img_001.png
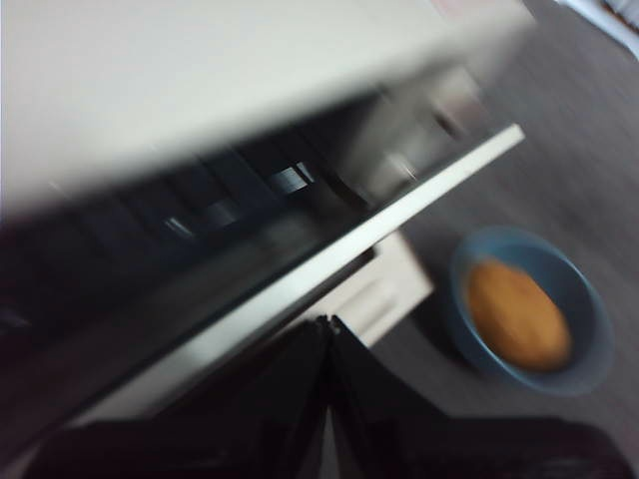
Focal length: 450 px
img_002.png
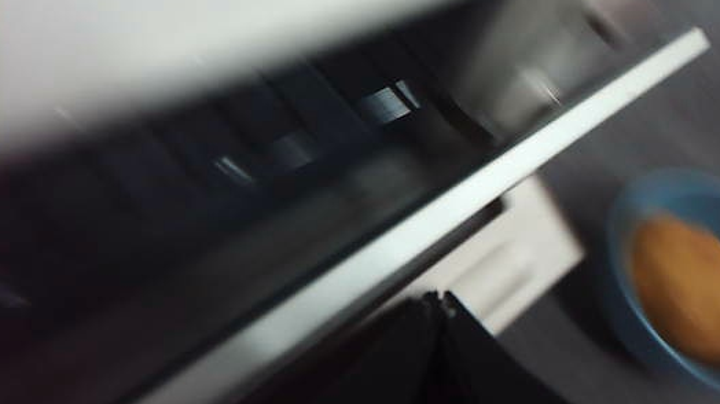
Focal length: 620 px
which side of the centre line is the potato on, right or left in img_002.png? right
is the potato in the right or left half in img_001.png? right
